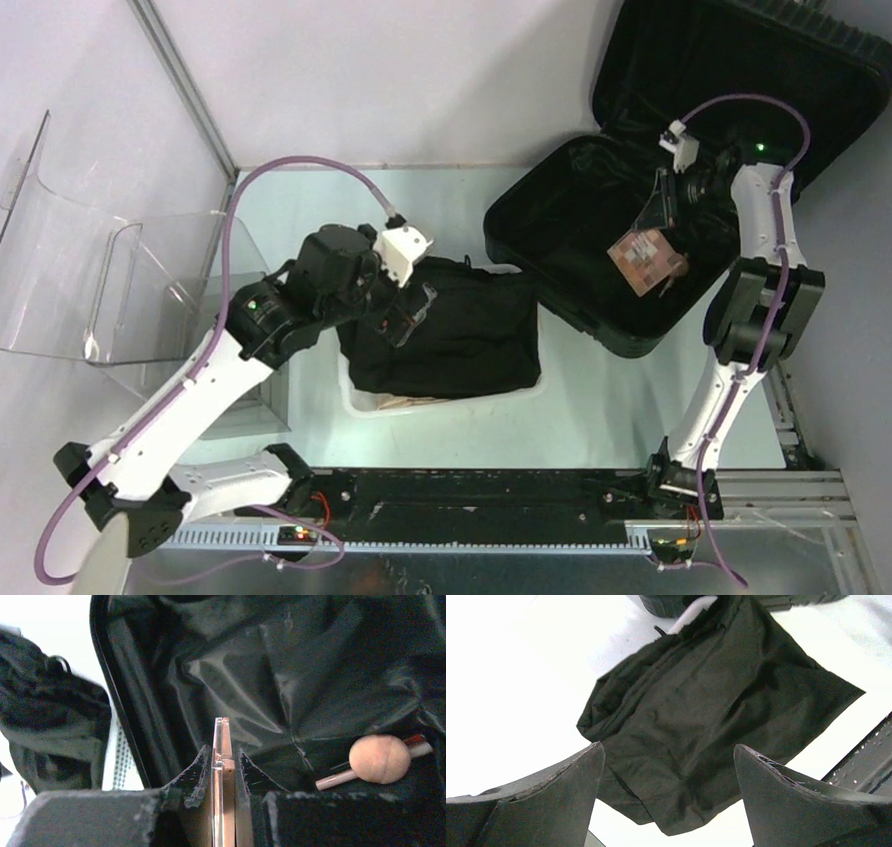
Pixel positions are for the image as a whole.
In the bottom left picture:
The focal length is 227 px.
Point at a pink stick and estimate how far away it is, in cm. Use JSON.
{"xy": [336, 780], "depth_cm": 28.6}
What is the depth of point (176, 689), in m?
0.328
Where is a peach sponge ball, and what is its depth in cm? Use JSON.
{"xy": [379, 759], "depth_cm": 25.3}
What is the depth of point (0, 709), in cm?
29.8
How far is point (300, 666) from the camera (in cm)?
26.8
